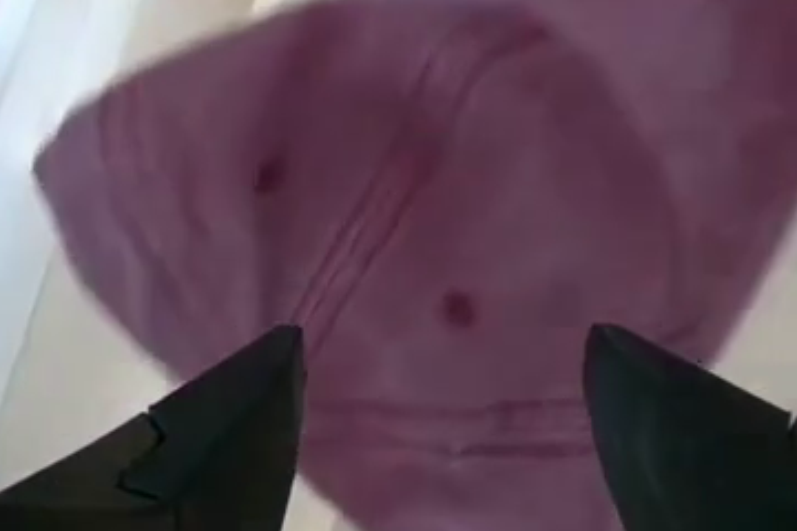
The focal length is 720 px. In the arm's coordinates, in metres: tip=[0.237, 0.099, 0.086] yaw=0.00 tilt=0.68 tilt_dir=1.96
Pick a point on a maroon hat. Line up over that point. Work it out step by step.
Maroon hat: pixel (479, 160)
Going straight down, the gripper lands at: (520, 394)
Gap right in the image ~ -0.007 m
Gap up in the image ~ 0.063 m
Image right, in the arm's axes = (cos(yaw), sin(yaw)) = (cos(0.00), sin(0.00)) = (1.000, 0.000)
Image up, in the arm's axes = (-sin(yaw), cos(yaw)) = (0.000, 1.000)
Move = gap right * image right + gap up * image up = -0.007 * (1.000, 0.000) + 0.063 * (0.000, 1.000) = (-0.007, 0.063) m
Target = tip + move = (0.237, 0.099) + (-0.007, 0.063) = (0.230, 0.162) m
Distance to move = sqrt((-0.007)**2 + 0.063**2) = 0.063 m
Already lined up (within 0.02 m)? 0.063 >= 0.02, so no
